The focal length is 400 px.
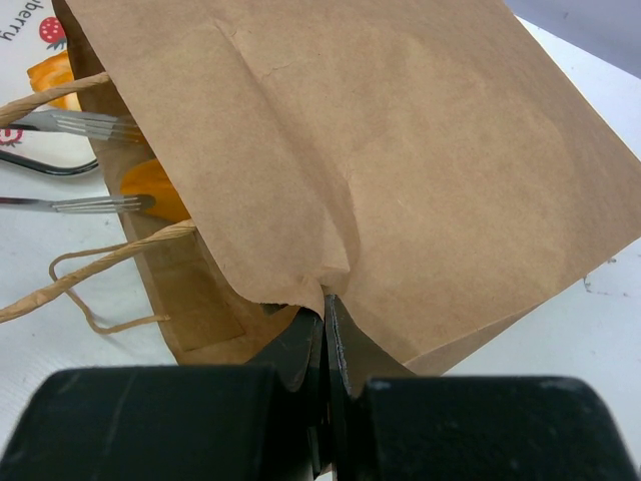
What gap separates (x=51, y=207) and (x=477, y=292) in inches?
13.52

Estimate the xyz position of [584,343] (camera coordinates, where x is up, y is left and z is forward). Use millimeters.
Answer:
(-85, -225, 342)

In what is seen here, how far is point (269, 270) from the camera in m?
0.126

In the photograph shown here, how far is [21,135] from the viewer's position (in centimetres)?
34.9

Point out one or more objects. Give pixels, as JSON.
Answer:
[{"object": "creased paper bag", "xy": [381, 150]}]

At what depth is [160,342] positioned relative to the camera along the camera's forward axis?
30.7cm

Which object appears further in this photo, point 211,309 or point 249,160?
point 211,309

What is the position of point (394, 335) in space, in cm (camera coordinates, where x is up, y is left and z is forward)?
(-3.4, -2.5, 15.1)

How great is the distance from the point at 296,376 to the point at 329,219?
74 mm

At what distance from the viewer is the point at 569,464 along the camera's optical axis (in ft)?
0.099

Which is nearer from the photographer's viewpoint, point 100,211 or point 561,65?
point 100,211

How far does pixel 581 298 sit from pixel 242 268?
349mm

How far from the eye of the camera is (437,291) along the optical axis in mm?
163

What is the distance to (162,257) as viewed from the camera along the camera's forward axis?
0.299m

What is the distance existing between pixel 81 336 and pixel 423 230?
27.8 cm

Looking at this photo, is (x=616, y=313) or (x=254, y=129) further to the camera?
(x=616, y=313)

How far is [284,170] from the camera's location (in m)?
0.145

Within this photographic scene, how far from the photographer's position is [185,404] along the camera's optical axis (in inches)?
1.29
